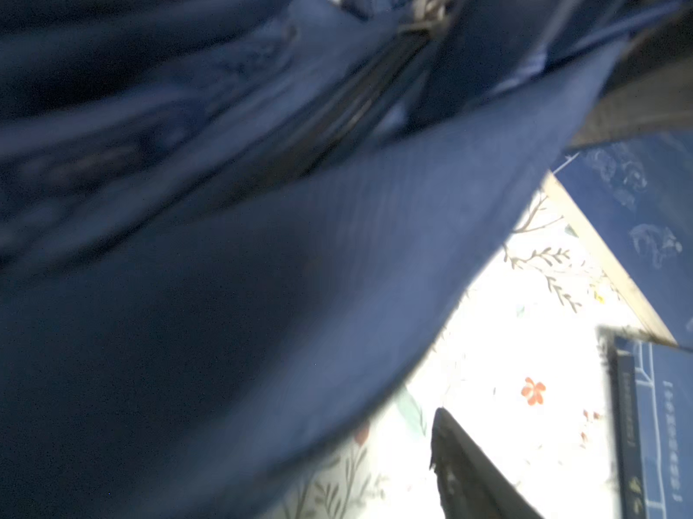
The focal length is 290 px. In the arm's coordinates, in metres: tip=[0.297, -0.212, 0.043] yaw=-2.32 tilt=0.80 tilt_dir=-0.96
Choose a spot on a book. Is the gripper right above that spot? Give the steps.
Book: pixel (681, 393)
Where the gripper would land: (318, 412)
Error right in the picture ~ 0.183 m
Error up in the picture ~ 0.002 m
Picture right, in the arm's axes = (cos(yaw), sin(yaw)) = (cos(-2.32), sin(-2.32)) = (-0.681, -0.732)
Picture up, in the arm's axes = (-sin(yaw), cos(yaw)) = (0.732, -0.681)
Move = error right * picture right + error up * picture up = 0.183 * (-0.681, -0.732) + 0.002 * (0.732, -0.681) = (-0.123, -0.135) m
Target = tip + move = (0.297, -0.212) + (-0.123, -0.135) = (0.174, -0.347) m
Length of the move = sqrt((-0.123)**2 + (-0.135)**2) = 0.183 m
Lined up (within 0.02 m)? 0.183 >= 0.02, so no
